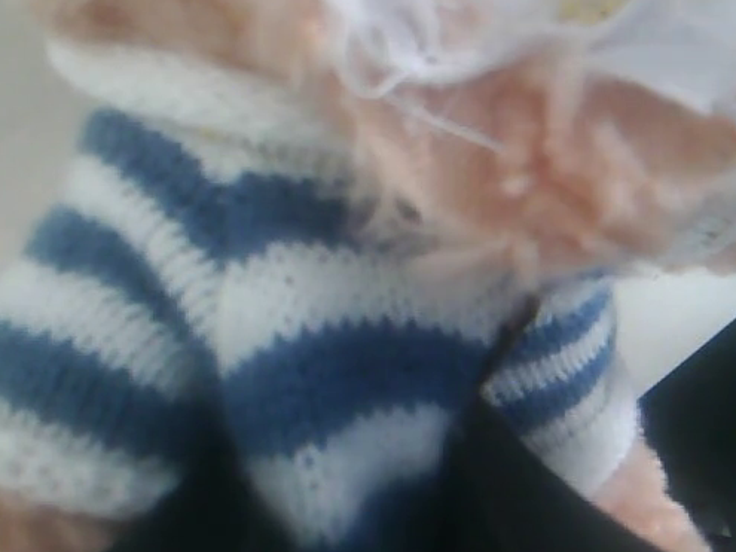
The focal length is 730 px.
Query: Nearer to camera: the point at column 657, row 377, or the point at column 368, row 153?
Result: point at column 368, row 153
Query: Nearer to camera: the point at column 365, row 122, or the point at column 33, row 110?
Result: point at column 365, row 122
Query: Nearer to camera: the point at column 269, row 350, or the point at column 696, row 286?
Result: point at column 269, row 350
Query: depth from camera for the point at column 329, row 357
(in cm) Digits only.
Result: 8.3
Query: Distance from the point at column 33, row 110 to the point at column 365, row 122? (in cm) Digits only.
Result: 11.4
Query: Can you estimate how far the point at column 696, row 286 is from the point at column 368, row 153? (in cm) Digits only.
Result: 24.5
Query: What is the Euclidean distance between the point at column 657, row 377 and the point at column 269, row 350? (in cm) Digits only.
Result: 26.2
